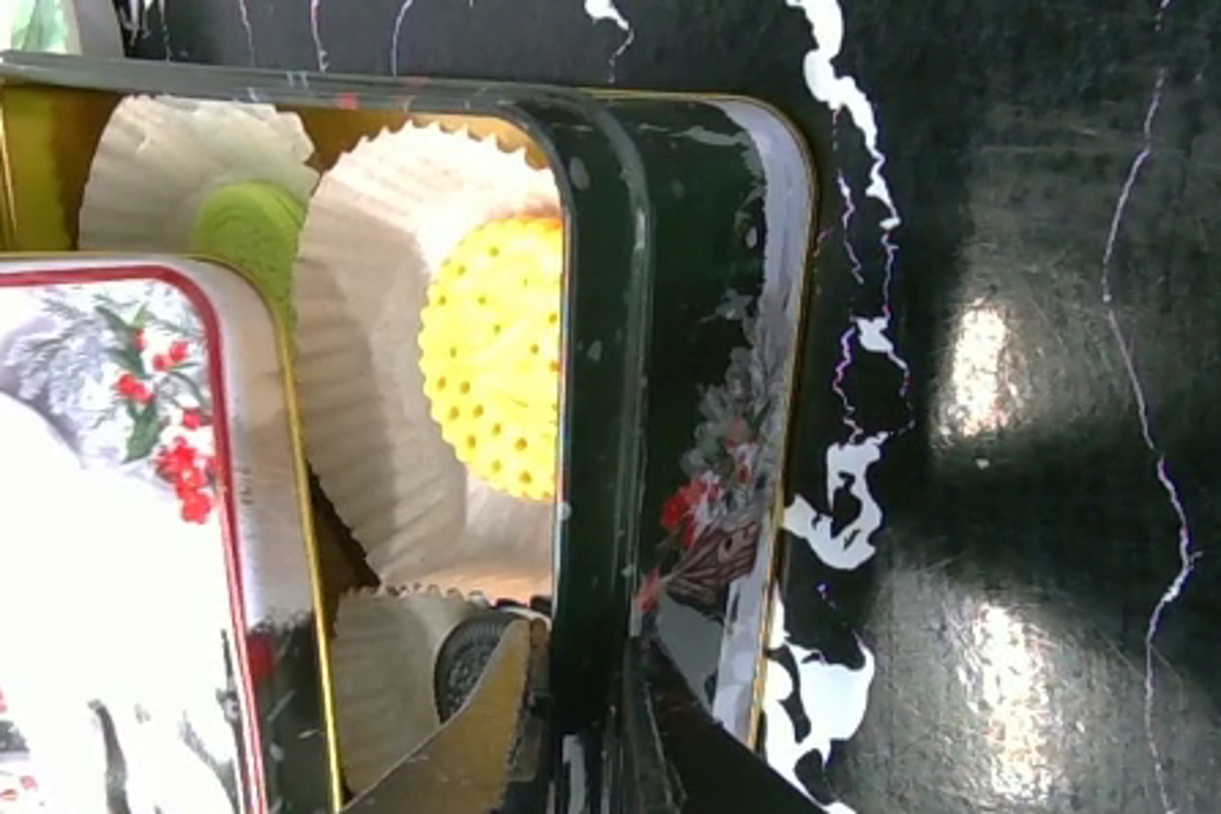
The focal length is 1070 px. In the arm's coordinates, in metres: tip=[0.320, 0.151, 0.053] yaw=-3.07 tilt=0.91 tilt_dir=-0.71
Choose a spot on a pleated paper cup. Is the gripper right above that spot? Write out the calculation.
Pleated paper cup: at (419, 187)
Going straight down, the gripper lands at: (760, 578)
Gap right in the picture: about -0.050 m
Gap up in the picture: about 0.063 m
Picture right, in the arm's axes = (cos(yaw), sin(yaw)) = (cos(-3.07), sin(-3.07)) = (-0.997, -0.072)
Picture up, in the arm's axes = (-sin(yaw), cos(yaw)) = (0.072, -0.997)
Move = gap right * picture right + gap up * picture up = -0.050 * (-0.997, -0.072) + 0.063 * (0.072, -0.997) = (0.054, -0.059) m
Target = tip + move = (0.320, 0.151) + (0.054, -0.059) = (0.374, 0.092) m
Length of the move = sqrt(0.054^2 + (-0.059)^2) = 0.080 m
Lined up (within 0.02 m)? 0.080 >= 0.02, so no
